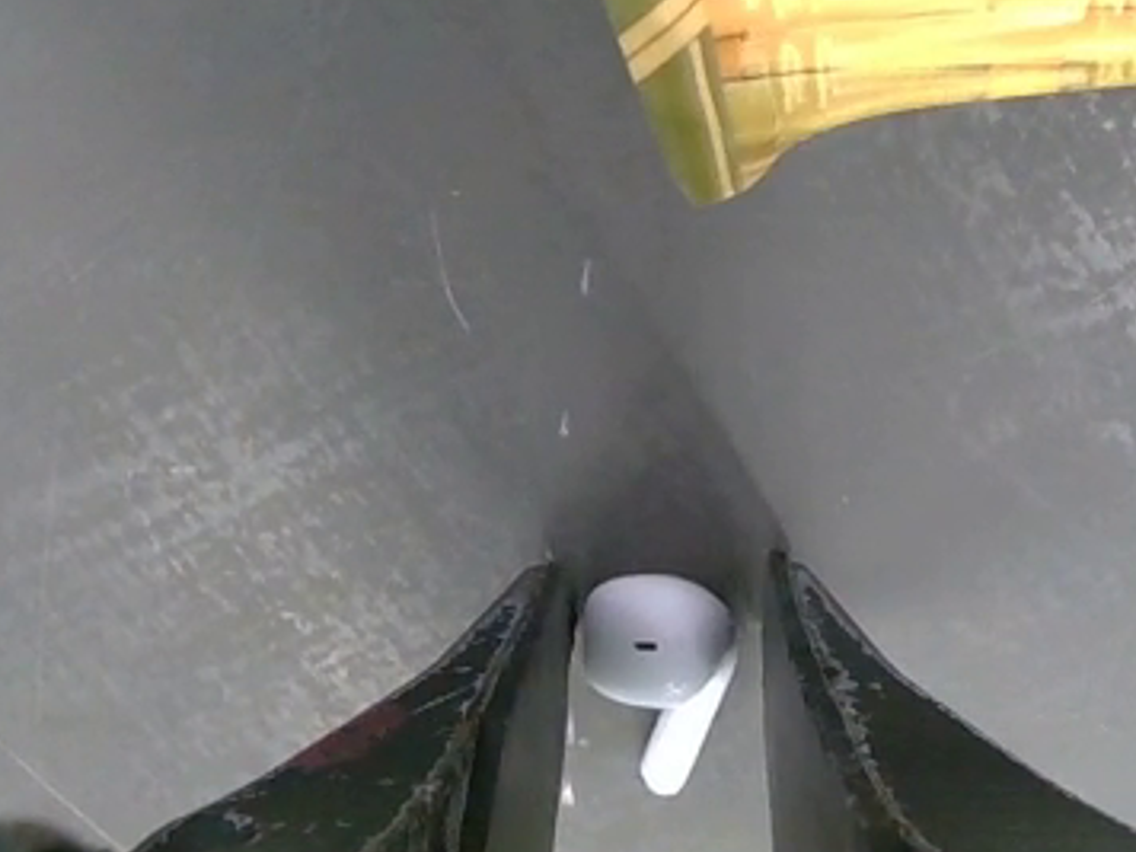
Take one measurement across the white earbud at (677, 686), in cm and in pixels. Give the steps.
Real size ≈ 1.7 cm
Edge pixels: (591, 686), (729, 686)
Apparent size = 729 - 591 = 138 px
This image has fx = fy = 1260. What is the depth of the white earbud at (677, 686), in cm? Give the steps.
Distance = focal length · real size / apparent size = 1260 · 1.7 / 138 = 15.5 cm
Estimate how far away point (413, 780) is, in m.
0.083
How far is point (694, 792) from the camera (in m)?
0.163
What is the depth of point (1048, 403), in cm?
14.2
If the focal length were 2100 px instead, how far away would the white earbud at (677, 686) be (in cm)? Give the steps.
Distance = focal length · real size / apparent size = 2100 · 1.7 / 138 = 25.9 cm
